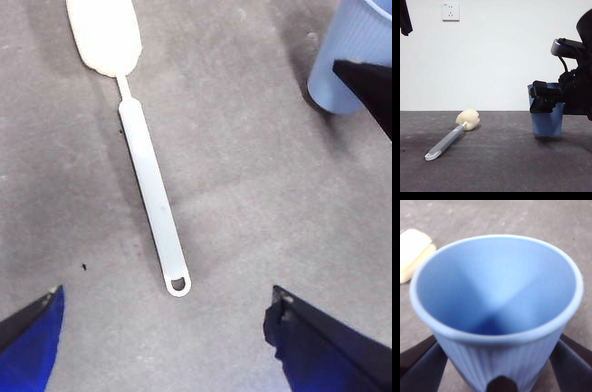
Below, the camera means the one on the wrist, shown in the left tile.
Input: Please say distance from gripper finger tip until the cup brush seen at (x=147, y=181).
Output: My estimate: 20.7 cm.
